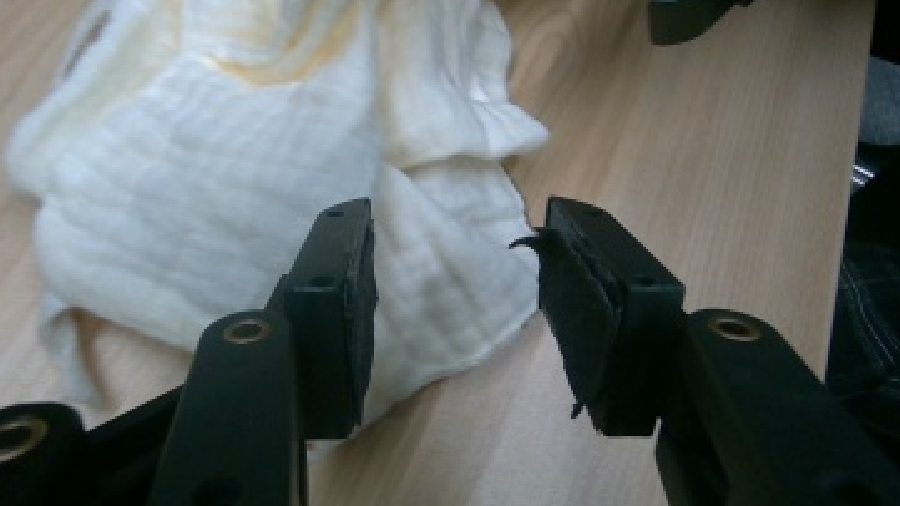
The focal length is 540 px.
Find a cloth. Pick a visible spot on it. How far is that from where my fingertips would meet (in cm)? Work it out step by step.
Where the fingertips would meet: pixel (469, 261), depth ≈ 11.2 cm
Cloth: pixel (268, 165), depth ≈ 12.7 cm
Forward = object depth - fingertip depth = 12.7 - 11.2 = 1.5 cm
Right of the fingertips ≈ -4.6 cm
Down from the fingertips ≈ -2.2 cm
Straight-line distance = sqrt(forward^2 + right^2 + down^2) = sqrt(1.5^2 + (-4.6)^2 + (-2.2)^2) = 5.3 cm
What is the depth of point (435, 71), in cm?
15.5
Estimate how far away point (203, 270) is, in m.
0.127
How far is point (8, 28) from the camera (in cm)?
16.5
